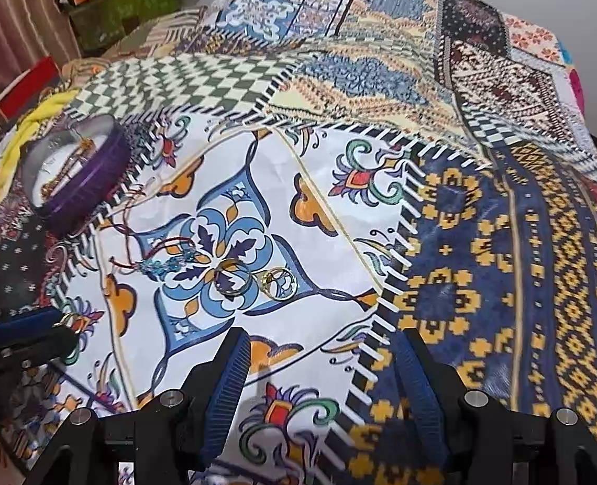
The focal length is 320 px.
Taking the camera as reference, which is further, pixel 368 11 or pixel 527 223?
pixel 368 11

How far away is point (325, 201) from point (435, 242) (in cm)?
6.6

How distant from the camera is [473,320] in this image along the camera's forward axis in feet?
0.404

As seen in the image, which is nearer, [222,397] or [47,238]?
[222,397]

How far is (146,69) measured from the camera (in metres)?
0.290

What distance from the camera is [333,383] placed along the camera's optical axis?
5.02 inches

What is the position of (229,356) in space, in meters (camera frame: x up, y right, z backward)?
(-0.036, -0.022, -0.096)

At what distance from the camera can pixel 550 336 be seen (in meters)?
0.106

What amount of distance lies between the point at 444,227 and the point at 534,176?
3.05 inches

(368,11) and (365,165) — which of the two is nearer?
(365,165)

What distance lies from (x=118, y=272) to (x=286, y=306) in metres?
0.107

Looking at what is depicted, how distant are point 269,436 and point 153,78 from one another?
12.84 inches

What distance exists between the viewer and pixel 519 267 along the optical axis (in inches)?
5.03

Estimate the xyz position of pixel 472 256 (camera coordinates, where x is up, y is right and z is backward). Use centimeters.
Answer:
(-0.6, 8.7, -14.6)

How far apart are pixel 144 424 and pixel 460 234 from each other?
0.541 feet

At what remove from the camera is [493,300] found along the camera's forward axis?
0.124 metres

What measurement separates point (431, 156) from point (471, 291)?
0.097 meters

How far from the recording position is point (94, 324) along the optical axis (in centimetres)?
16.0

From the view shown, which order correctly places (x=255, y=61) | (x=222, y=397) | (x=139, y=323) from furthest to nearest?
(x=255, y=61) > (x=139, y=323) > (x=222, y=397)

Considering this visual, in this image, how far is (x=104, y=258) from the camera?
0.599 ft

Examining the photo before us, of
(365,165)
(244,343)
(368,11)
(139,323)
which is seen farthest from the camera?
(368,11)

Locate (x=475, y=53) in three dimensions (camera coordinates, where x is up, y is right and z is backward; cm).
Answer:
(33.2, 29.7, -42.9)

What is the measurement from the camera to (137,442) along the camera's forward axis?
0.058m
